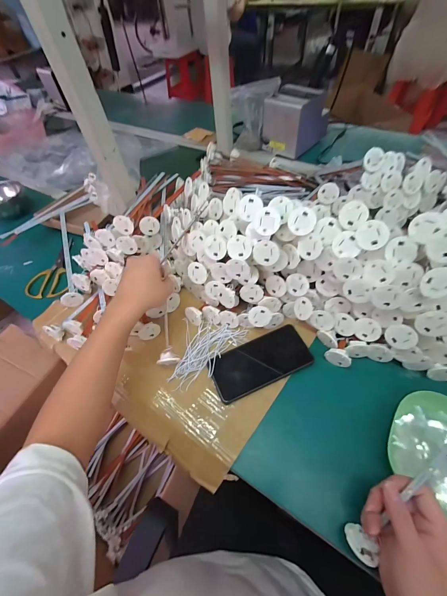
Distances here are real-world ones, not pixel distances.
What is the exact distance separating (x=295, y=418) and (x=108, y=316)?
1.030ft

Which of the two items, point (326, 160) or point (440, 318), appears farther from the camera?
point (326, 160)

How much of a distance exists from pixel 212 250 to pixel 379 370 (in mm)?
329

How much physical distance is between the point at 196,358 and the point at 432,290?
347 millimetres

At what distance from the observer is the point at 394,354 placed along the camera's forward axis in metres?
0.401

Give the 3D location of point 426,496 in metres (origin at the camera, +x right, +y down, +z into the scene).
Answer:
(0.213, 0.208, 0.276)

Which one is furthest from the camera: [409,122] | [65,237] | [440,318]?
[409,122]

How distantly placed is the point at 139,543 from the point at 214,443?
0.247 metres

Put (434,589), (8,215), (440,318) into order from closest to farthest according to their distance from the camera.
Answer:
(434,589) → (440,318) → (8,215)

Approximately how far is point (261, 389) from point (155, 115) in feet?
6.093

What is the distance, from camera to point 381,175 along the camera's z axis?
49.6cm

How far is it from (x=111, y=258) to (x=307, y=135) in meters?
0.688

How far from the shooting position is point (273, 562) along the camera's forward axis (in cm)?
42.8

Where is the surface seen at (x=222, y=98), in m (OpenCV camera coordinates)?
(-0.003, -0.594, 0.782)

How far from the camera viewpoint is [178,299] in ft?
1.703

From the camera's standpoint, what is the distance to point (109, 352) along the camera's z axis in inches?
14.17

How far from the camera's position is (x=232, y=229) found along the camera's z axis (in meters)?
0.409

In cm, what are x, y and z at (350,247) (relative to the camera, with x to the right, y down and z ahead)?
(17.8, -7.0, 36.6)

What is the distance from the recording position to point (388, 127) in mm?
1523

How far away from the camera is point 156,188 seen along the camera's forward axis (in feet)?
2.153

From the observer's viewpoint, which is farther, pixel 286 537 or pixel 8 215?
pixel 8 215

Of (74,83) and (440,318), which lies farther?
(74,83)

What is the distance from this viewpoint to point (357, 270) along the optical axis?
0.366m
